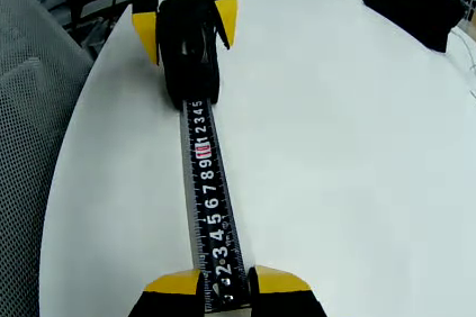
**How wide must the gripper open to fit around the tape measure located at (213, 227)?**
1 inch

